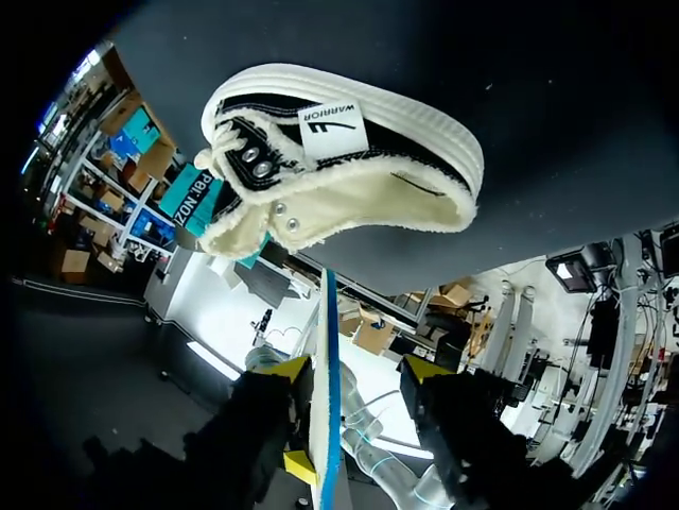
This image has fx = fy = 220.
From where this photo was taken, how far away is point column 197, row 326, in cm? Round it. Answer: 300 cm
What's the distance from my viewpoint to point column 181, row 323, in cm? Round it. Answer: 296 cm
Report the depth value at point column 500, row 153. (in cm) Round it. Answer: 11 cm
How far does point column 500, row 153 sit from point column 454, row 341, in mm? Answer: 2516 mm
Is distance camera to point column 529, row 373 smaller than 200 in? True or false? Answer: true
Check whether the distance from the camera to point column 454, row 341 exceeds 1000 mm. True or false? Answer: true
